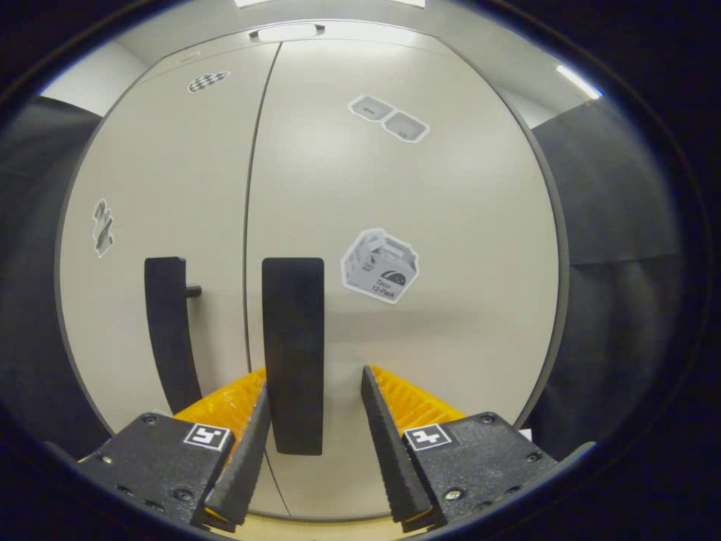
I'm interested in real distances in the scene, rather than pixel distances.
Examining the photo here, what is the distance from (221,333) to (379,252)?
120mm

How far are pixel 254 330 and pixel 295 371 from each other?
4.8 cm

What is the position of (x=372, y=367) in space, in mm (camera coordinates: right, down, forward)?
(10, 71, 145)

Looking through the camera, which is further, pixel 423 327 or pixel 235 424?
pixel 423 327

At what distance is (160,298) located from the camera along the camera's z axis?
0.095m

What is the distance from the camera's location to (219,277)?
0.135m

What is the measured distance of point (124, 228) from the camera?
120 millimetres

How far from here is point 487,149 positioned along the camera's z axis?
163 mm

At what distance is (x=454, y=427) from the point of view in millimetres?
67

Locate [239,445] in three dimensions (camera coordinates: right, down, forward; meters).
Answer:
(-0.040, 0.073, 0.057)

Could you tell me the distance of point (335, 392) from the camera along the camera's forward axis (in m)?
0.145

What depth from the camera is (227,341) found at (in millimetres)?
135

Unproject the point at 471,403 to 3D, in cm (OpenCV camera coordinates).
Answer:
(10.1, 12.5, 16.0)

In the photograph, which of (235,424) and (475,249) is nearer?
(235,424)

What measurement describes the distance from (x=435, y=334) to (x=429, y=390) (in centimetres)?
5.1

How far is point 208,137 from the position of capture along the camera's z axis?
0.438ft

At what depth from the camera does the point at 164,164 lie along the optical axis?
127mm

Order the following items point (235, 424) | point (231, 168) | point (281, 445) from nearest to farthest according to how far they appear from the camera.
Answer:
point (235, 424), point (281, 445), point (231, 168)

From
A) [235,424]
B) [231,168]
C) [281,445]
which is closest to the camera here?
[235,424]

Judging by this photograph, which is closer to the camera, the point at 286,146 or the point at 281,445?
the point at 281,445

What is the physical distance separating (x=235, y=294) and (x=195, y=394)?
0.078 meters

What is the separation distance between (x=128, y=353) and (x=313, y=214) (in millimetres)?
204

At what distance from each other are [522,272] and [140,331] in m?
0.308
